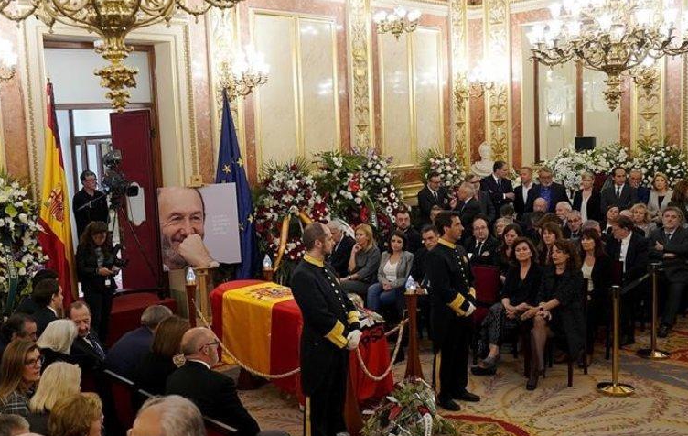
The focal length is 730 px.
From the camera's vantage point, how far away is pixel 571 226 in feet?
29.7

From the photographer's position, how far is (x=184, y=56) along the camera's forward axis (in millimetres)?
8978

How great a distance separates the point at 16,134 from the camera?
7679mm

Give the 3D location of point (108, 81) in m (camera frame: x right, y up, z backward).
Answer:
(-1.48, 0.86, -4.49)

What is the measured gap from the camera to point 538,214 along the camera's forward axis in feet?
31.8

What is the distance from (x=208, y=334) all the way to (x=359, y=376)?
249cm

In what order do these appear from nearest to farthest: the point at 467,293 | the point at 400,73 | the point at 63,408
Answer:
the point at 63,408
the point at 467,293
the point at 400,73

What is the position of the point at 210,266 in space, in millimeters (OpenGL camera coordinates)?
(-1608, -579, -8732)

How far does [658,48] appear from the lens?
8.71 meters

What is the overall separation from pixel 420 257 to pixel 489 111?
6.41 metres

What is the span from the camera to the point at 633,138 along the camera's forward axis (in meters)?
11.9

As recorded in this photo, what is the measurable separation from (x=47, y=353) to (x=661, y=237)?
7.08 metres

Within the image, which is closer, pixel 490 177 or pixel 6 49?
pixel 6 49

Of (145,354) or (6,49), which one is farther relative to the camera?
(6,49)

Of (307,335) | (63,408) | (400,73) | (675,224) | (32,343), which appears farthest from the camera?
(400,73)

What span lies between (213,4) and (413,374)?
3320 mm

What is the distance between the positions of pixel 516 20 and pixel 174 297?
7.68 m

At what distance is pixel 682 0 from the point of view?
37.0ft

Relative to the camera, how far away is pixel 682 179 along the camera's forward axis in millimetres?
10784

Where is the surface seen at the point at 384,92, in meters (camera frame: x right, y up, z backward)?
(0.64, 2.01, -11.72)

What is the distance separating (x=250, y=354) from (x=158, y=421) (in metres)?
4.30

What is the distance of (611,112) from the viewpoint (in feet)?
39.9

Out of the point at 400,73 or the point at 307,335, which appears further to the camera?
the point at 400,73
